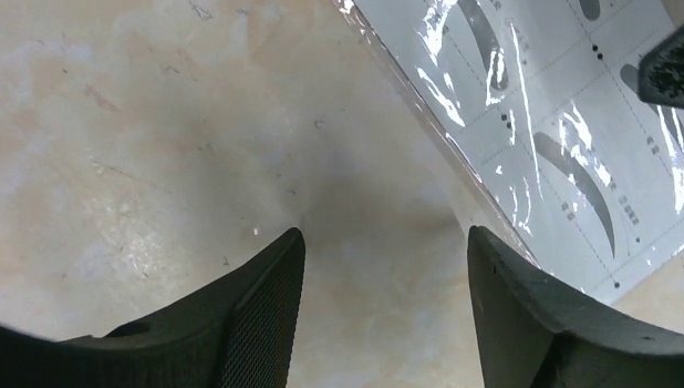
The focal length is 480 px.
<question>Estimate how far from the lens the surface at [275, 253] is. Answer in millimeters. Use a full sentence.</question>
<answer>Relative to the camera, the surface at [275, 253] sits at a depth of 121 mm.</answer>
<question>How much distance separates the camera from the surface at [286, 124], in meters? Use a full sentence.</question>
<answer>The surface at [286, 124] appears at a camera distance of 0.147 m.</answer>
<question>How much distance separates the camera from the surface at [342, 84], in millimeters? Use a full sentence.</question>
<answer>The surface at [342, 84] has a depth from the camera of 145 mm.</answer>
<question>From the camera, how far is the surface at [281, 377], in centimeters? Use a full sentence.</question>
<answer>The distance from the camera to the surface at [281, 377] is 11.7 cm.</answer>
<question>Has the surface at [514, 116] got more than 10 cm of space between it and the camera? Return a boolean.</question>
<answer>true</answer>
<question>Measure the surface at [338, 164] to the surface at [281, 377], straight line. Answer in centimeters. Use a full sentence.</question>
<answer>The surface at [281, 377] lies at a distance from the surface at [338, 164] of about 6.4 cm.</answer>
